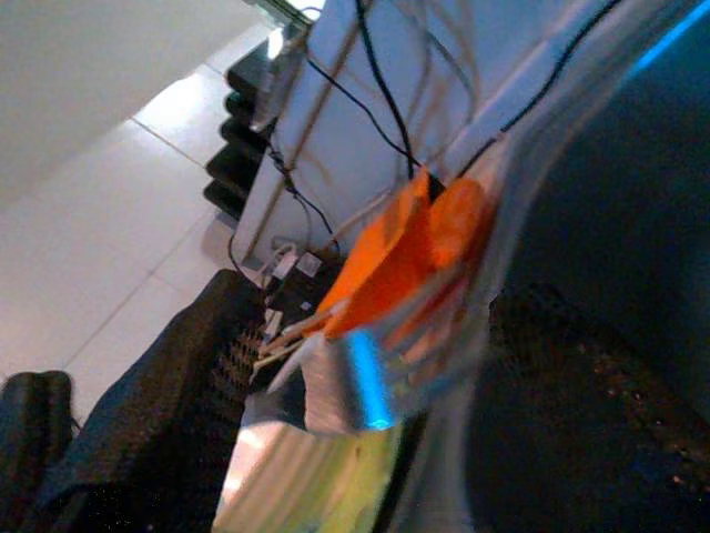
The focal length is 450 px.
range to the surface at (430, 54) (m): 0.476
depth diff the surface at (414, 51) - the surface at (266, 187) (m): -0.260
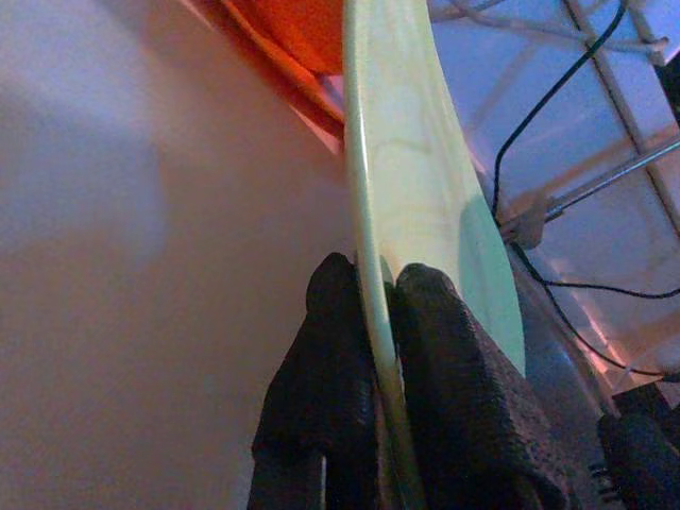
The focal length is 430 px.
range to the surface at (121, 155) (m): 0.132
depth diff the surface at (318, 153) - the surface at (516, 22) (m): -0.202
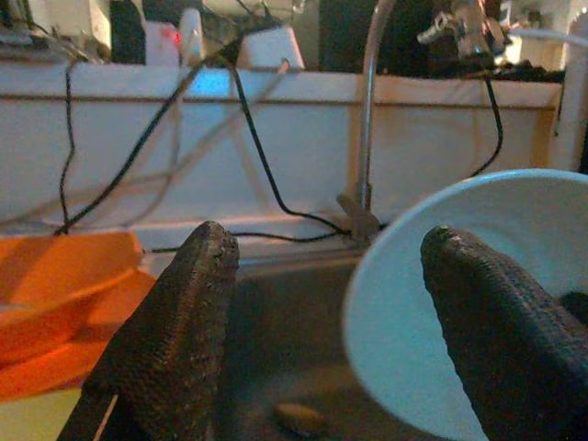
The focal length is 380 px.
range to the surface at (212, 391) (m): 0.073
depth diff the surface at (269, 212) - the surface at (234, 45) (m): 0.088
